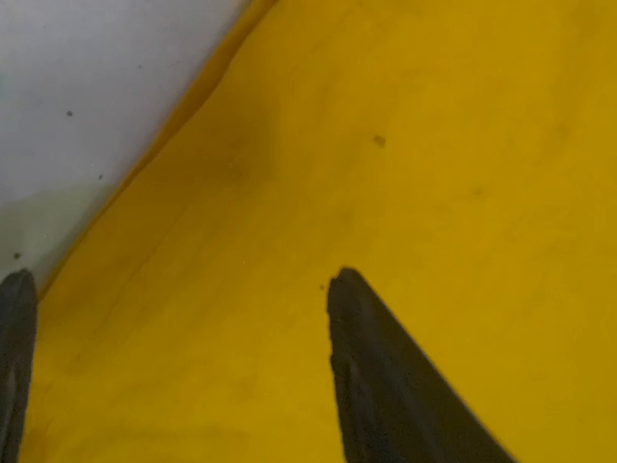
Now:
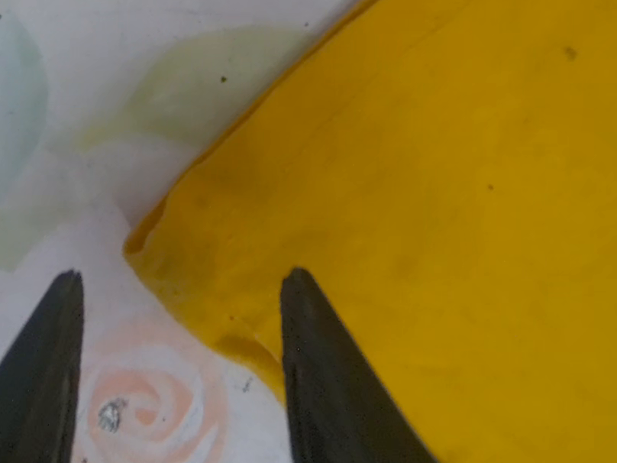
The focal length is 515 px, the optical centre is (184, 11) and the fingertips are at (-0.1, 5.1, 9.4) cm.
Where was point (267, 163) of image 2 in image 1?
[81, 328]
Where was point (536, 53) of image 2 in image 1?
[345, 149]
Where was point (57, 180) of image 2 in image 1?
out of view
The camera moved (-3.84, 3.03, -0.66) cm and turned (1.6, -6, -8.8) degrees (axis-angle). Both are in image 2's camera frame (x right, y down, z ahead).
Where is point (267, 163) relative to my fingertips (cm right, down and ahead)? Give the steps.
In image 1: (81, 328)
Lens distortion: small
Corrected for the turn = (81, 328) rotated by (-1.6, 6, 8.8) degrees = (87, 326)
Parallax in x = 87 - 267 = -180 px
Pixels from centre = 87 - 184 = -97 px
Depth = (focal length * move right - pixels from centre * move ahead) / parallax = (515 * (-3.84) - (-97) * (-0.66)) / (-180) = (-1977.6 - 64.02) / (-180) = -2041.62 / (-180) = 11.3 cm
Right of the camera: about 1.8 cm
Down from the camera: about 3.1 cm
Offset = (right, down, depth) - fingertips = (1.8, 3.1, 11.3) - (-0.1, 5.1, 9.4) = (1.9, -2.0, 1.9) cm
Between the fingers? no
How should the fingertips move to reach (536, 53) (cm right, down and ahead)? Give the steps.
In image 1: (345, 149)
Lens distortion: small
Corrected for the turn = (345, 149) rotated by (-1.6, 6, 8.8) degrees = (382, 198)
Parallax in x = 382 - 536 = -154 px
Pixels from centre = 382 - 184 = 198 px
Depth = (focal length * move right - pixels from centre * move ahead) / parallax = (515 * (-3.84) - 198 * (-0.66)) / (-154) = (-1977.6 - (-130.68)) / (-154) = -1846.92 / (-154) = 12.0 cm
Right of the camera = (x - centre x) * depth / focal length = (536 - 184) * 12.0 / 515 = 8.2 cm
Down from the camera = (y - centre y) * depth / focal length = (53 - 11) * 12.0 / 515 = 1.0 cm
Offset = (right, down, depth) - fingertips = (8.2, 1.0, 12.0) - (-0.1, 5.1, 9.4) = (8.3, -4.1, 2.6) cm
Between the fingers? no
